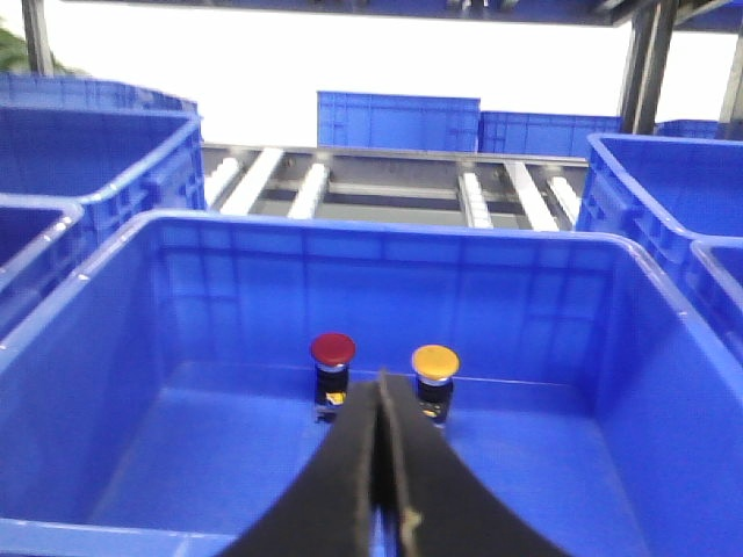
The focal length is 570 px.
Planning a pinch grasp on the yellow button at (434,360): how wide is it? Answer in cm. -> Looks like 3.8 cm.
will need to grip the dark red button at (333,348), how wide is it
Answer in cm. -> Around 3.7 cm across.
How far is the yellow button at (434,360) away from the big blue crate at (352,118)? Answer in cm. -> That's roughly 115.1 cm.
